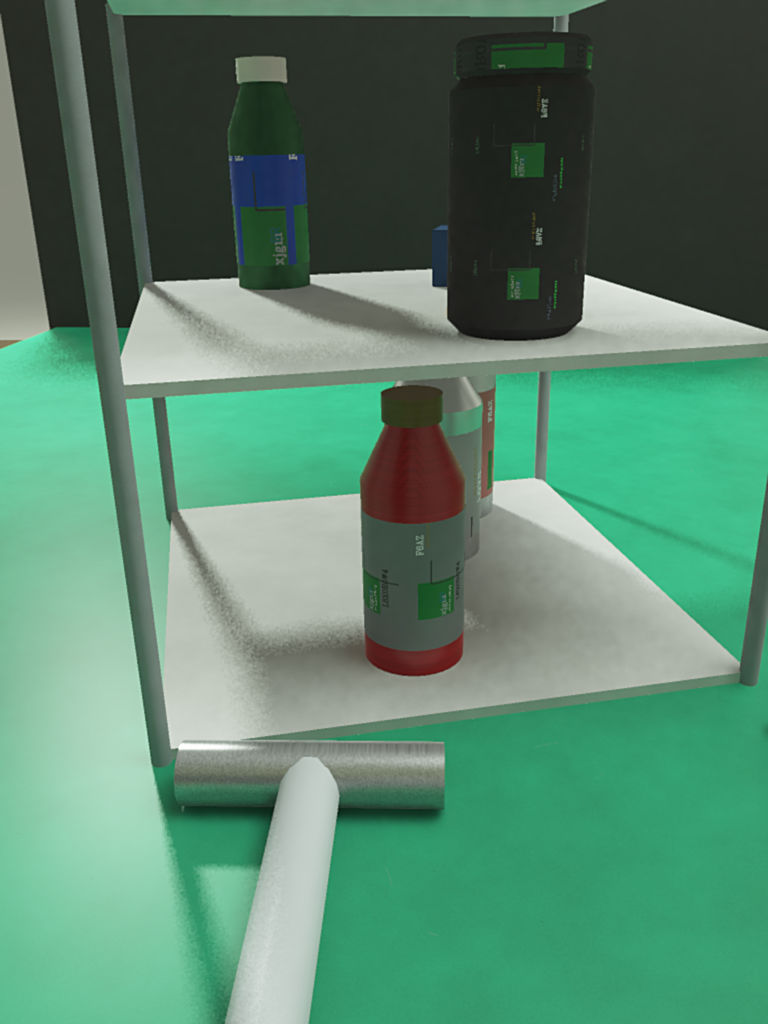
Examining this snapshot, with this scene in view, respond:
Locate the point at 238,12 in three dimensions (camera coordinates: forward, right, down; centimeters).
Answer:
(56.3, -9.0, -31.0)

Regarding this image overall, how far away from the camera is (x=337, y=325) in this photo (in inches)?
17.96

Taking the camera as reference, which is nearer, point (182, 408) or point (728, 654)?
point (728, 654)

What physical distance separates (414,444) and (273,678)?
141mm

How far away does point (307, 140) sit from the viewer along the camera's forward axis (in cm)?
129.5

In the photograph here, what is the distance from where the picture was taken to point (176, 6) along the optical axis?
53.5 centimetres

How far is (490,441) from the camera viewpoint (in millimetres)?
643

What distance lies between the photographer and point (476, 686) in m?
0.453

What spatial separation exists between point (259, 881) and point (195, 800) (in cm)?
6.7

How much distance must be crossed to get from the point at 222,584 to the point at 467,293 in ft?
0.833

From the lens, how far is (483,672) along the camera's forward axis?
465mm

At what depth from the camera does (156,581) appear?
58.5cm

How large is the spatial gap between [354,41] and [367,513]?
102.3 centimetres

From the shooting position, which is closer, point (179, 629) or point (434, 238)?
point (179, 629)

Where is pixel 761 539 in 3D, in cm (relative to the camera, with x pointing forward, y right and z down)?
(43.2, 17.9, 1.3)

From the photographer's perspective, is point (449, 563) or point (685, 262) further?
point (685, 262)

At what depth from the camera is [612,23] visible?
118.7 cm

